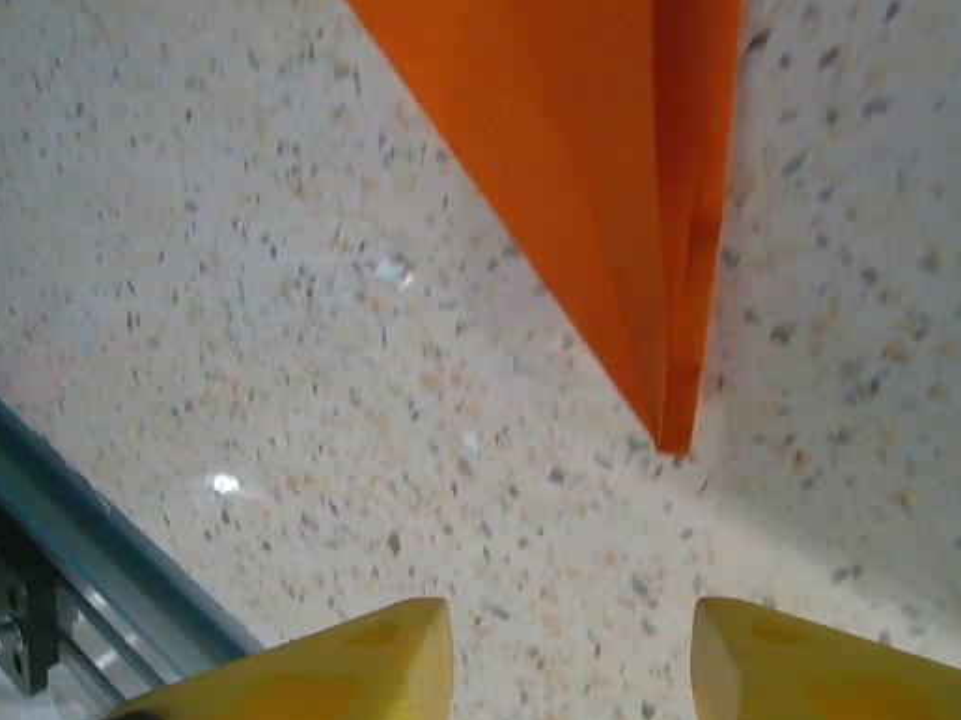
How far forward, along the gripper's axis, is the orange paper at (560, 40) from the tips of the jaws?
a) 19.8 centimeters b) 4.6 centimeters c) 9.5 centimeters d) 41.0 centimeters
b
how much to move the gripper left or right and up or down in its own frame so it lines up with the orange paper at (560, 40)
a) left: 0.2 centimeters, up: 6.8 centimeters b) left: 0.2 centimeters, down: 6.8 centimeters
a
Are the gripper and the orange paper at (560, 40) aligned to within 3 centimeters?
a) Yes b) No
b
